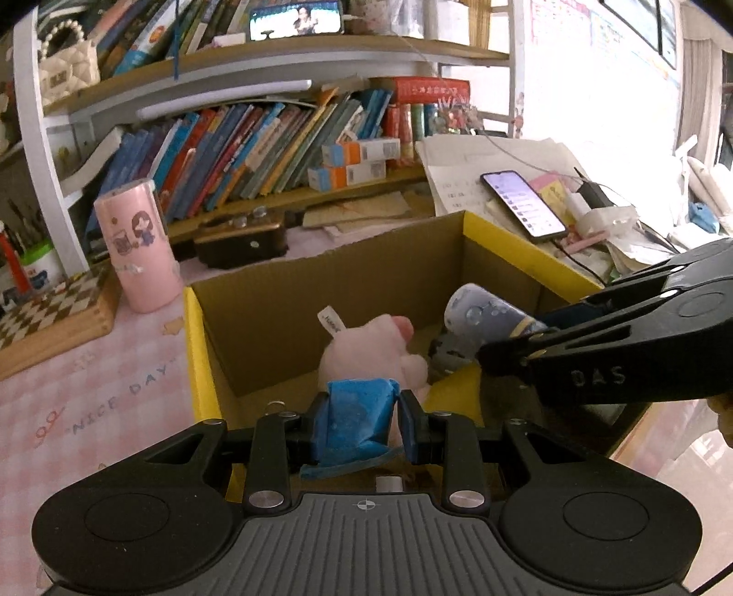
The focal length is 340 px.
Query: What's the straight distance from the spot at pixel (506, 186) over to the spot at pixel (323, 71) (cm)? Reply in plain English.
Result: The straight-line distance between the spot at pixel (506, 186) and the spot at pixel (323, 71) is 44.4 cm.
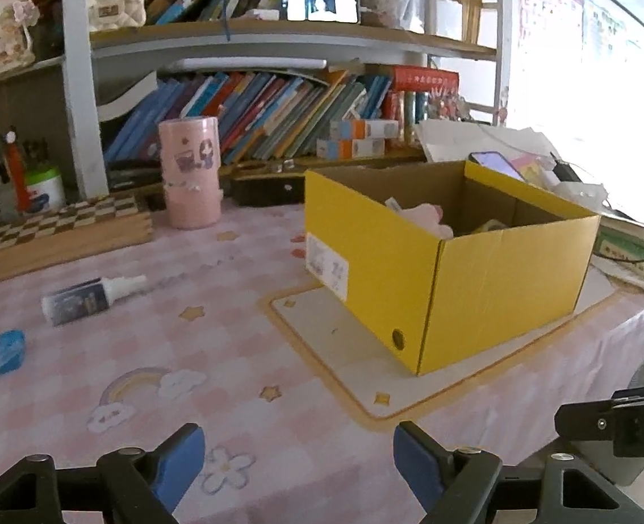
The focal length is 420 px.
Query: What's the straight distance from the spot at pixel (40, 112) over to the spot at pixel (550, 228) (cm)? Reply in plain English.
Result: The straight-line distance between the spot at pixel (40, 112) and the spot at pixel (550, 228) is 94.0 cm.
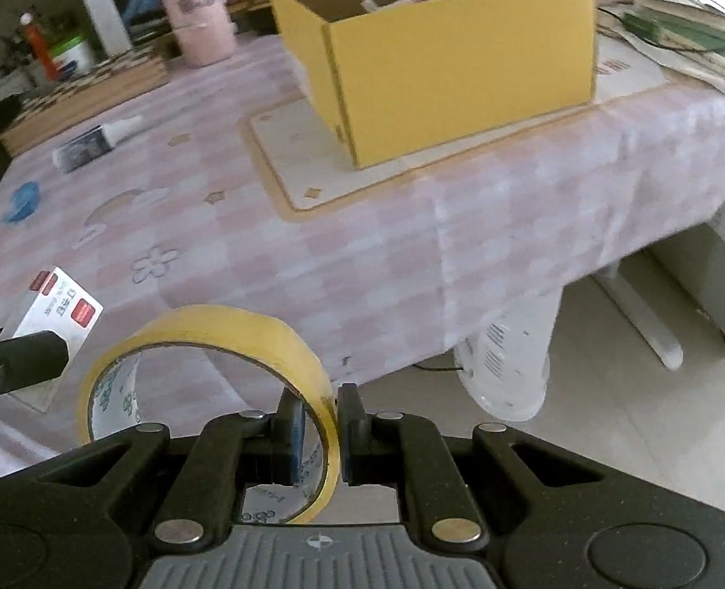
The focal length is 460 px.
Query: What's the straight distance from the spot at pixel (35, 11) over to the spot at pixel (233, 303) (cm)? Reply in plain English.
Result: The straight-line distance between the spot at pixel (35, 11) and the spot at pixel (233, 303) is 91.5 cm.
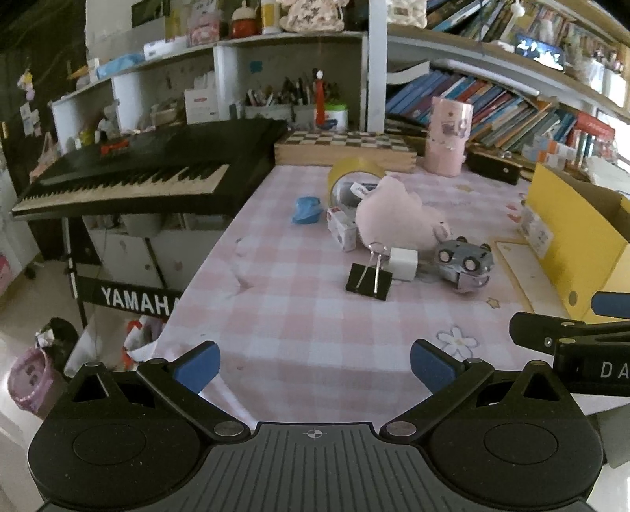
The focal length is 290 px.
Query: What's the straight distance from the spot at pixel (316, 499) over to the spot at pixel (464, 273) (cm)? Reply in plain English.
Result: The straight-line distance between the spot at pixel (316, 499) and the spot at pixel (464, 273) is 26.4 cm.
